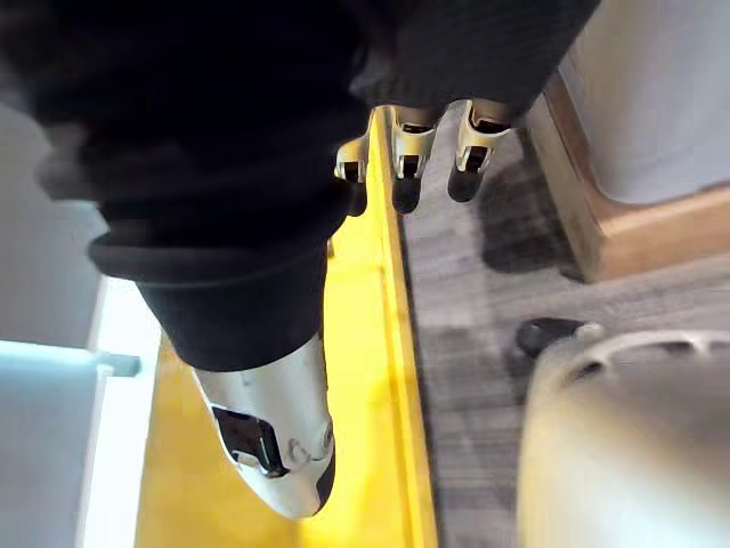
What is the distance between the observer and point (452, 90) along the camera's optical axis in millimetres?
71

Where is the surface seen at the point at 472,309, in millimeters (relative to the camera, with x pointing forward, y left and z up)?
(632, -214, -43)

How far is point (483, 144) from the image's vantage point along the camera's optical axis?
12.5 cm

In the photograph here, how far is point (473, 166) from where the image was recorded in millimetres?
141

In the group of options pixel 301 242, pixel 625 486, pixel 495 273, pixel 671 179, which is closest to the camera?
pixel 301 242

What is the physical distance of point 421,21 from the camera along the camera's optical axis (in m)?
0.054

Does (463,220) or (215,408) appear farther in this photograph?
(463,220)

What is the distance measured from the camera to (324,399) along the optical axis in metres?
0.077

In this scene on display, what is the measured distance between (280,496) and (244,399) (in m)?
0.027

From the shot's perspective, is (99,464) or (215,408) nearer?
(215,408)

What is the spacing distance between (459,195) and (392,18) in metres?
0.125

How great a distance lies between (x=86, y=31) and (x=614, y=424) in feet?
0.713

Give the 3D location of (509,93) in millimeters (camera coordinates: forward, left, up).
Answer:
(71, -32, 40)

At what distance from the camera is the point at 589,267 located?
515 millimetres

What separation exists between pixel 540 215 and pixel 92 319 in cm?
100.6

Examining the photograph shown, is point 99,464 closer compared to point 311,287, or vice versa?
point 311,287

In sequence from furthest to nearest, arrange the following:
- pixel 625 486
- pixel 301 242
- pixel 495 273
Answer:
pixel 495 273
pixel 625 486
pixel 301 242

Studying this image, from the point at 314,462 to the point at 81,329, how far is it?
3.161 feet

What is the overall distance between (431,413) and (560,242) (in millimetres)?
372

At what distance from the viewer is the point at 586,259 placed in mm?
514

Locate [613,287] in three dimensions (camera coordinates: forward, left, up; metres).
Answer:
(0.527, -0.392, -0.001)

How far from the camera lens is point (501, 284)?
2.023 feet

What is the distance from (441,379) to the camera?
632mm
